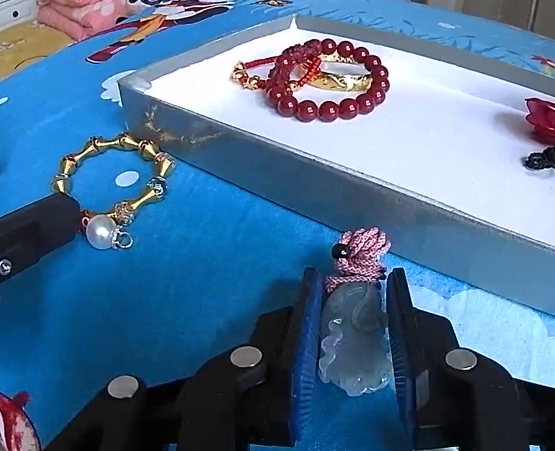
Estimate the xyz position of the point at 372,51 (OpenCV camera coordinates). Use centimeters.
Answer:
(6.6, -12.5, 26.5)

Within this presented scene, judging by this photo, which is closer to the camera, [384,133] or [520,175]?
[520,175]

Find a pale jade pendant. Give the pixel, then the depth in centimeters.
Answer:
[356,343], 10.4 centimeters

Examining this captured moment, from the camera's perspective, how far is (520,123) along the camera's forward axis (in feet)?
0.680

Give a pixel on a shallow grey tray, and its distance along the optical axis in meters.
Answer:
(458, 254), 0.123 meters

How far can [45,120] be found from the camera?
243 millimetres

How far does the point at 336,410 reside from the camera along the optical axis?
0.104m

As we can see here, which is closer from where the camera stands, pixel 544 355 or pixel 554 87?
pixel 544 355

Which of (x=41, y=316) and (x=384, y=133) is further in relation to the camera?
(x=384, y=133)

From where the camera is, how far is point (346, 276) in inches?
4.64

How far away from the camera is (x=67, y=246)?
0.506 feet

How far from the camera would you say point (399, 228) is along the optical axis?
0.132 meters

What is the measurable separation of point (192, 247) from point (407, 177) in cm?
9.9

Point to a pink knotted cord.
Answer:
(362, 250)

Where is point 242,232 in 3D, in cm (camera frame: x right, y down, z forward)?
(-1.4, 0.3, 15.8)

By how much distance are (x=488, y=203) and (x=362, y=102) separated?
0.093 meters

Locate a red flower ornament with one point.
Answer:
(554, 119)

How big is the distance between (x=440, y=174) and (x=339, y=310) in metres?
0.102

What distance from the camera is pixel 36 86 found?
29.3 centimetres

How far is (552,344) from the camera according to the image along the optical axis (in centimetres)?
10.8

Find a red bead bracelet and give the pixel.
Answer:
(336,86)
